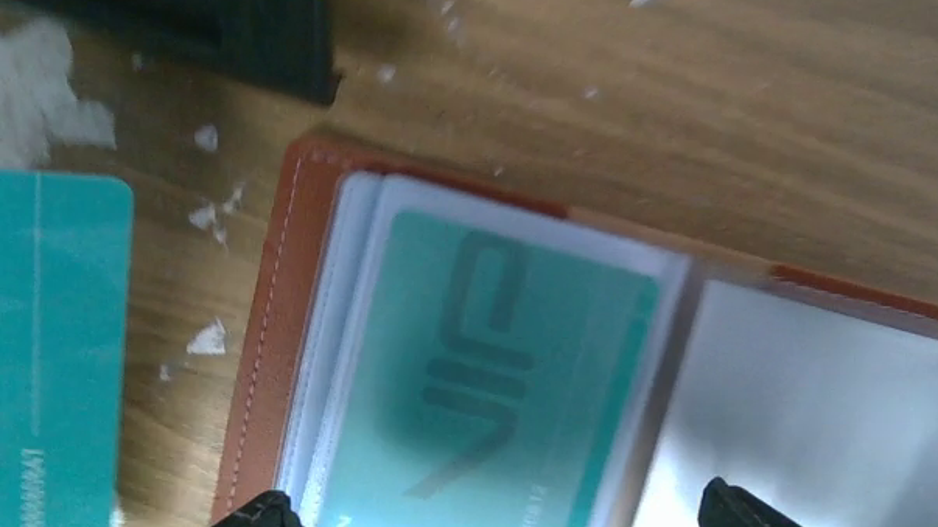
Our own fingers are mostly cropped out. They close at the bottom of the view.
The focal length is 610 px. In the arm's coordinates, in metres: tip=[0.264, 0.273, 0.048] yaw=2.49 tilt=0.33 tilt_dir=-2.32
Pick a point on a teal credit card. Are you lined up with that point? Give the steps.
Teal credit card: at (64, 223)
Going straight down, the gripper lands at: (498, 460)
Offset right in the image ≈ -0.064 m
Offset up in the image ≈ 0.048 m
Image right, in the arm's axes = (cos(yaw), sin(yaw)) = (cos(2.49), sin(2.49)) = (-0.795, 0.606)
Image up, in the arm's axes = (-sin(yaw), cos(yaw)) = (-0.606, -0.795)
Move = offset right × image right + offset up × image up = -0.064 × (-0.795, 0.606) + 0.048 × (-0.606, -0.795) = (0.022, -0.077) m
New position = tip + move = (0.264, 0.273) + (0.022, -0.077) = (0.286, 0.196) m
Distance to move = √(0.022² + (-0.077)²) = 0.080 m
Lined up (within 0.02 m)? 0.080 ≥ 0.02, so no
